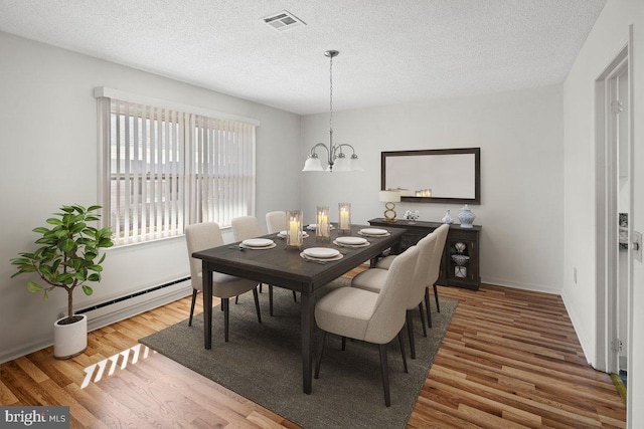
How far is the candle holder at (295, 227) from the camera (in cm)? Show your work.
Edge pixels: (294, 209), (295, 248)
True span ≈ 31.5 cm
Span in pixels = √((295 - 294)² + (248 - 209)²) = 39 px
Focal length ≈ 340 px
Distance = focal length × true span / span in pixels = 340 × 31.5 / 39 = 274.6 cm
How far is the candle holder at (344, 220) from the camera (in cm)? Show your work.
Edge pixels: (344, 202), (344, 233)
True span ≈ 32.2 cm
Span in pixels = 233 - 202 = 31 px
Distance = focal length × true span / span in pixels = 340 × 32.2 / 31 = 353.2 cm
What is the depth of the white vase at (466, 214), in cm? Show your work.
Edge pixels: (466, 204), (466, 227)
True span ≈ 29.1 cm
Span in pixels = 227 - 204 = 23 px
Distance = focal length × true span / span in pixels = 340 × 29.1 / 23 = 430.2 cm
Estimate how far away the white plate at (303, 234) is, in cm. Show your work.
Edge pixels: (277, 234), (309, 235)
True span ≈ 31.5 cm
Span in pixels = √((309 - 277)² + (235 - 234)²) = 32 px
Distance = focal length × true span / span in pixels = 340 × 31.5 / 32 = 334.7 cm
